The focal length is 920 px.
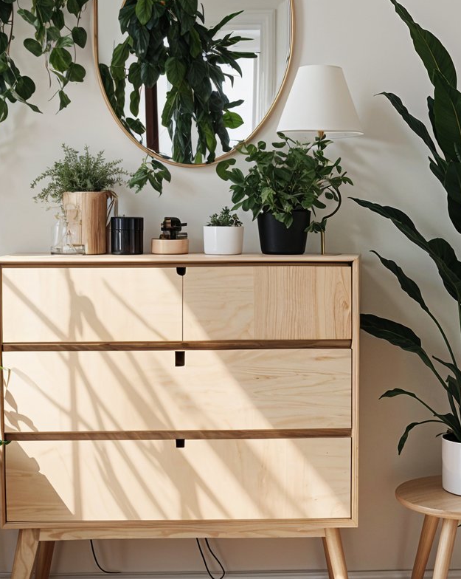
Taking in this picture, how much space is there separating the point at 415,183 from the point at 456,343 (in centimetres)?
52

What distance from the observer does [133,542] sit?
288 cm

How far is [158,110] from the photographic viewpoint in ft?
9.22

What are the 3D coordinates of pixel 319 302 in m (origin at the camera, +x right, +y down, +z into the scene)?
(0.24, 0.03, 2.46)

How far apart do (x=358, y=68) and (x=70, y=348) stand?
1213 millimetres

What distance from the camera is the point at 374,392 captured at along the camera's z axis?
286 cm

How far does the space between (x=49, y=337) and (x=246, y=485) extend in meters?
0.66

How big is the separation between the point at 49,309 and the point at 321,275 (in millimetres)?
732

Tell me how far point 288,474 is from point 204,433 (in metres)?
0.25

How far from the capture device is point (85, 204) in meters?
2.64

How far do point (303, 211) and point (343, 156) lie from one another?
12.1 inches

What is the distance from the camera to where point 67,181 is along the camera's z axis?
8.85 ft

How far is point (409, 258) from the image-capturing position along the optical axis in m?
2.84

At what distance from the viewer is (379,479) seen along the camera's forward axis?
2873 millimetres

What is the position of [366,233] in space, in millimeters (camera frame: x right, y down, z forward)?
(422, -175, 2827)

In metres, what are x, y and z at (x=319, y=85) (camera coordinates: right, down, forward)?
(0.25, -0.57, 2.55)

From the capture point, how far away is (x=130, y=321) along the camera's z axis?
2.47 meters

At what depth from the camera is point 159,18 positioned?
2.73 m
